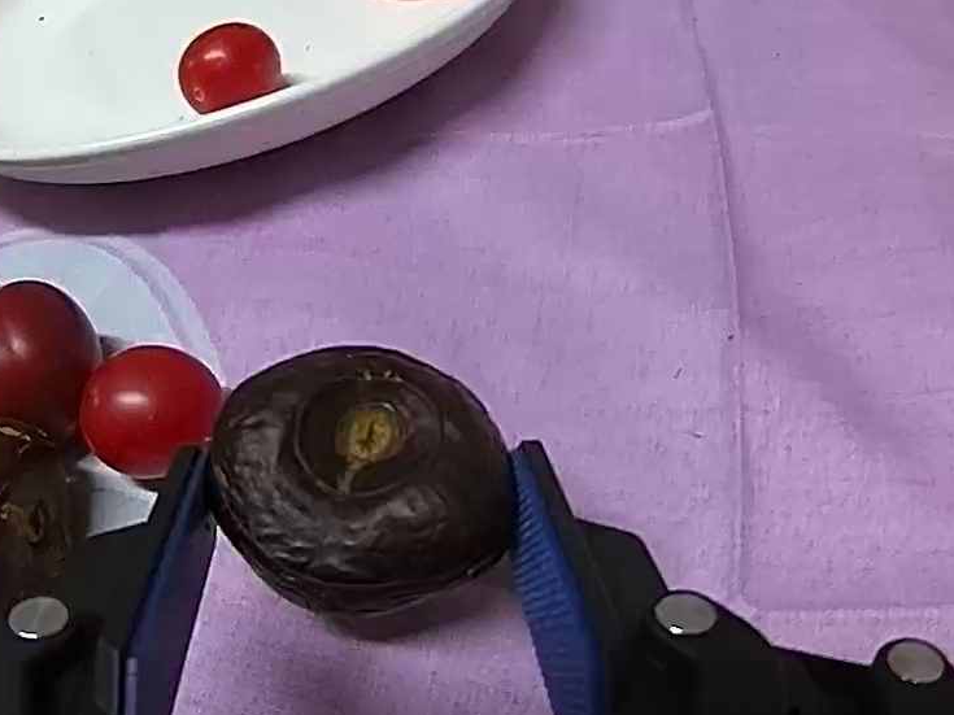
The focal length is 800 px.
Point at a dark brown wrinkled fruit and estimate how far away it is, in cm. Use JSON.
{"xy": [361, 493], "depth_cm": 10.9}
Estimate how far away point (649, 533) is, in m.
0.135
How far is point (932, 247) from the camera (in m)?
0.158
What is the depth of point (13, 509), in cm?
13.5
